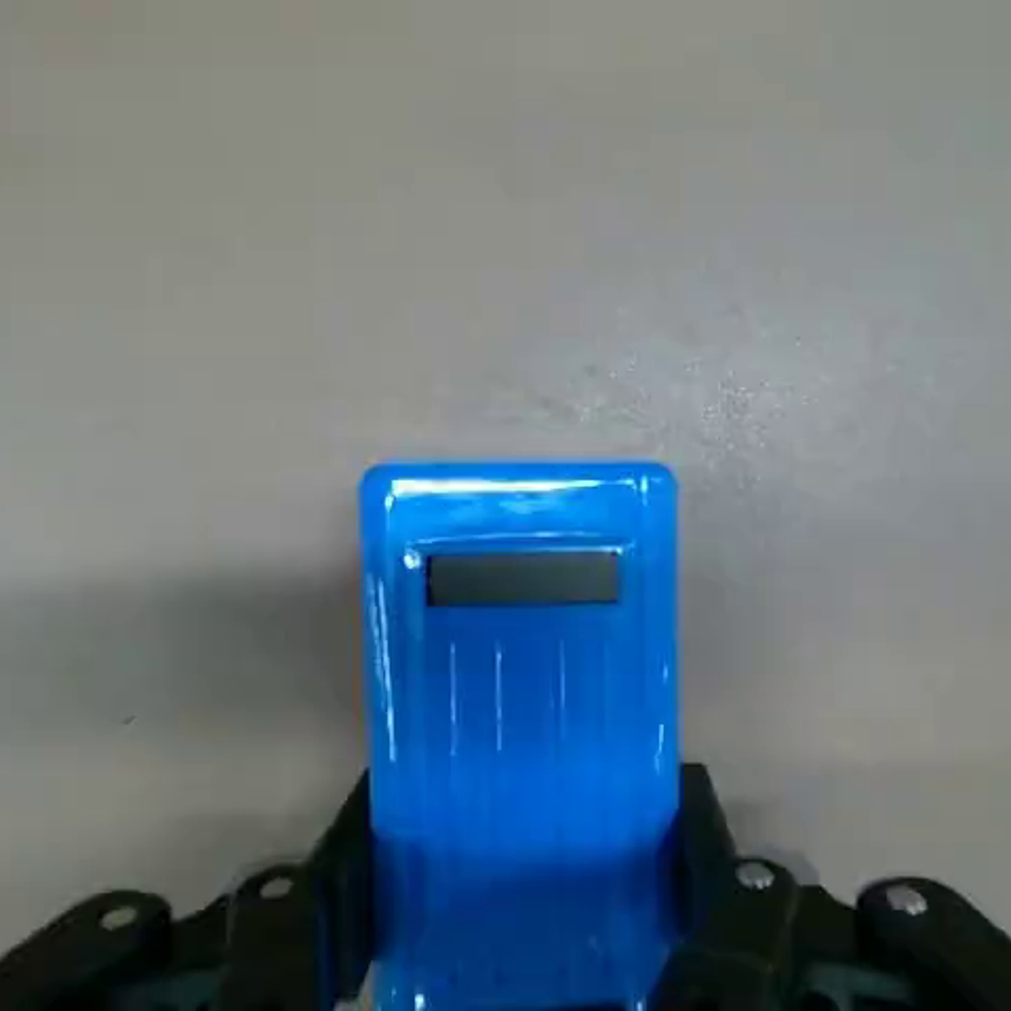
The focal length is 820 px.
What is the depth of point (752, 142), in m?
0.166
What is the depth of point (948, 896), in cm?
10.0
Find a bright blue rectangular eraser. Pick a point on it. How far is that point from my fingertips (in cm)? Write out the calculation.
Where the fingertips would meet: pixel (541, 795), depth ≈ 15.6 cm
Bright blue rectangular eraser: pixel (521, 580), depth ≈ 12.3 cm
Forward = object depth − fingertip depth = 12.3 − 15.6 = -3.3 cm
Right of the fingertips ≈ -0.1 cm
Down from the fingertips ≈ -4.4 cm
Distance = √(forward² + right² + down²) = √((-3.3)² + (-0.1)² + (-4.4)²) = 5.5 cm
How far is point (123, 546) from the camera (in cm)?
15.8
